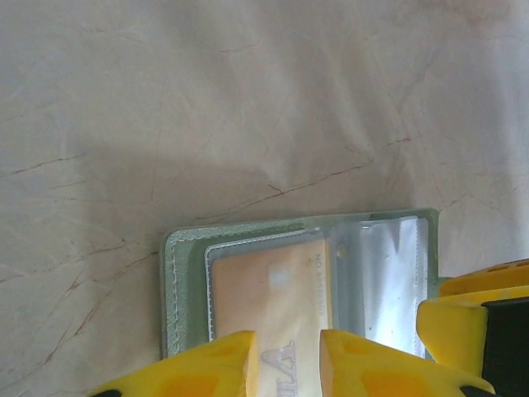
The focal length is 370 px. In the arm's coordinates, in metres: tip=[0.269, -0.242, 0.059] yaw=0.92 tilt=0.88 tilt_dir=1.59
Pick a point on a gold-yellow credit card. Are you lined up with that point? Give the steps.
Gold-yellow credit card: at (271, 284)
Where the gripper would land if it went straight down: (205, 321)
Error right in the image ≈ 0.024 m
Error up in the image ≈ 0.010 m
Image right, in the arm's axes = (cos(yaw), sin(yaw)) = (cos(0.92), sin(0.92)) = (0.606, 0.796)
Image up, in the arm's axes = (-sin(yaw), cos(yaw)) = (-0.796, 0.606)
Move = error right · image right + error up · image up = 0.024 · (0.606, 0.796) + 0.010 · (-0.796, 0.606) = (0.007, 0.025) m
Goal = tip + move = (0.269, -0.242) + (0.007, 0.025) = (0.276, -0.217) m
Length of the move = √(0.007² + 0.025²) = 0.026 m
Lined up (within 0.02 m)? 0.026 ≥ 0.02, so no
